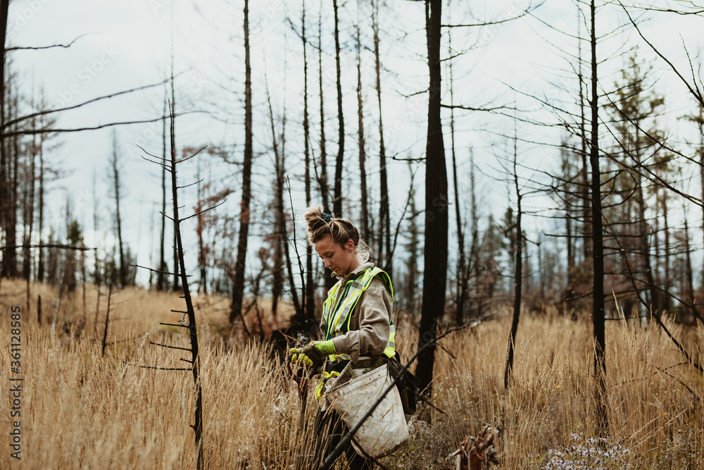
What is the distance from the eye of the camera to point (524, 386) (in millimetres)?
3242

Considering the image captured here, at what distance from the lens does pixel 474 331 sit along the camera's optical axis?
7.48 m

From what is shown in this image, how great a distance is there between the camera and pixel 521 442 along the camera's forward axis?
2623 millimetres

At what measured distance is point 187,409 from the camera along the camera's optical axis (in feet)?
7.54

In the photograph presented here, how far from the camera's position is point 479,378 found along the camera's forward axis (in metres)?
3.56

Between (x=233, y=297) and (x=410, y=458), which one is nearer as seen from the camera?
(x=410, y=458)

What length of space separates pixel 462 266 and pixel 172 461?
869 cm

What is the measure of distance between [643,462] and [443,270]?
2348mm

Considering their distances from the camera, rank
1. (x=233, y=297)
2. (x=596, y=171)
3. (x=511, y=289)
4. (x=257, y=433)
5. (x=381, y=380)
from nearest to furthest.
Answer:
(x=381, y=380), (x=257, y=433), (x=596, y=171), (x=233, y=297), (x=511, y=289)

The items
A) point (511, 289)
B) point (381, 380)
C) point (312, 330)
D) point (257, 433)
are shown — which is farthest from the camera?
point (511, 289)

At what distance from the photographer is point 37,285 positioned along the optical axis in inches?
566

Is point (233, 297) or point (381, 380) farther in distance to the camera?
point (233, 297)

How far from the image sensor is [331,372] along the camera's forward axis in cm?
233

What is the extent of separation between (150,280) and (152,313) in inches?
329

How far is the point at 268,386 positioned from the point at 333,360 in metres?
1.32

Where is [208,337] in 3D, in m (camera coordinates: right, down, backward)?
(-1.88, 1.34, -5.72)

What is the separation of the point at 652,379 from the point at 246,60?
10.5 m

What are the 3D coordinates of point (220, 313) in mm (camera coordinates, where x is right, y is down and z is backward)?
(-3303, 1984, -11000)

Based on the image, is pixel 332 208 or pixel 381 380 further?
pixel 332 208

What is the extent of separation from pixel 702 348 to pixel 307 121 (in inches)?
305

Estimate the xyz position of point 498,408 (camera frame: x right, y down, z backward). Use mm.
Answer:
(1340, 1589, -4012)

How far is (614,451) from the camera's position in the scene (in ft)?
9.17

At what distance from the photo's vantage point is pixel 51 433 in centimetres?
192
